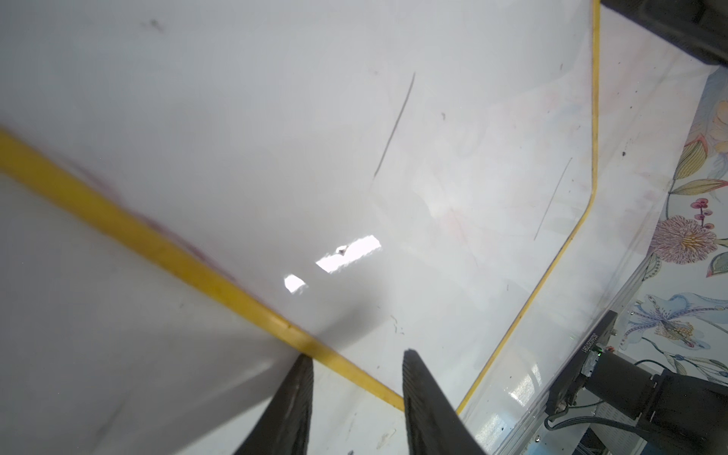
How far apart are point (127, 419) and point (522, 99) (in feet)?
0.569

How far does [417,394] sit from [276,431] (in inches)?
1.53

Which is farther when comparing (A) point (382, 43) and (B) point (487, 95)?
(B) point (487, 95)

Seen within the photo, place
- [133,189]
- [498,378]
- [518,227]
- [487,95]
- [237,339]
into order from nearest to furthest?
[133,189]
[237,339]
[487,95]
[518,227]
[498,378]

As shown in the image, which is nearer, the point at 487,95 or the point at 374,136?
the point at 374,136

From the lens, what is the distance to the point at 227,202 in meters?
0.063

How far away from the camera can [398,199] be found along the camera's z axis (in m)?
0.091

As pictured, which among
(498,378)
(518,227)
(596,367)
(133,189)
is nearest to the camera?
(133,189)

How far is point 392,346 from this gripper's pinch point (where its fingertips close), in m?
0.027

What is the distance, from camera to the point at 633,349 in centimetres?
61.1

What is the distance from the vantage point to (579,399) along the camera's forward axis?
381 millimetres

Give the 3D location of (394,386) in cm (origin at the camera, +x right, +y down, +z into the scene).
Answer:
(1.7, 7.9, 13.0)

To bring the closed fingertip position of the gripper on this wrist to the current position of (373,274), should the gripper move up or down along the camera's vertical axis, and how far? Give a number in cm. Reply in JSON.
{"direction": "up", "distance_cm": 3.2}

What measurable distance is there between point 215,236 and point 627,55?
10.15 inches

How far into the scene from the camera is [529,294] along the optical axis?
7.77 inches

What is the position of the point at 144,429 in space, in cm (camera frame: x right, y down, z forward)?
(-5.9, 5.3, 6.9)

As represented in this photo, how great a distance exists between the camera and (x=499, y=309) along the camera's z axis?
0.572ft

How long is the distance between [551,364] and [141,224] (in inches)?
16.87

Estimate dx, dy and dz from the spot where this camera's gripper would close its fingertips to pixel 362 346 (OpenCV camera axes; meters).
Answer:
(0.000, -0.002, 0.011)

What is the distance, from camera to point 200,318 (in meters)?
0.069

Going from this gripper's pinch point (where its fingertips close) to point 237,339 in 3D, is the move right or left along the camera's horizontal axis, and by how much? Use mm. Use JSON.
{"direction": "left", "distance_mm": 37}

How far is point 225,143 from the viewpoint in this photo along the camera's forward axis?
59mm

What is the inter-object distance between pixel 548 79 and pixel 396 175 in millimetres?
98

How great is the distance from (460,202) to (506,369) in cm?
19.0

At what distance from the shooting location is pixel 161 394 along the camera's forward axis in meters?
0.069

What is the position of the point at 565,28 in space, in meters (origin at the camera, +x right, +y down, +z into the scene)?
(0.094, -0.084, 0.117)
